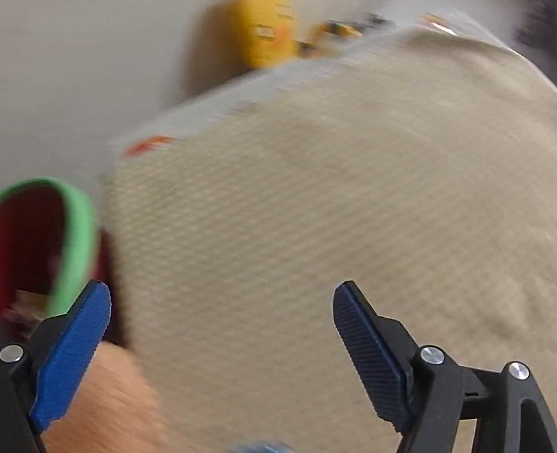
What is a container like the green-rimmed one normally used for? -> It is normally used for holding things.
Could you tell me how far apart the point at (469, 298) and the point at (358, 213) really are? Reply in plain English. -> My estimate is 0.117 metres.
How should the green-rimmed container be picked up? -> Grip it by the rim and keep it upright so nothing inside spills out.
Taking 0.2 metres as the threshold, is the point at (358, 213) beyond it from the camera? (Y/N) -> Y
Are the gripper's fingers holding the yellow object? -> No, the yellow object is in the background, away from the gripper's fingers.
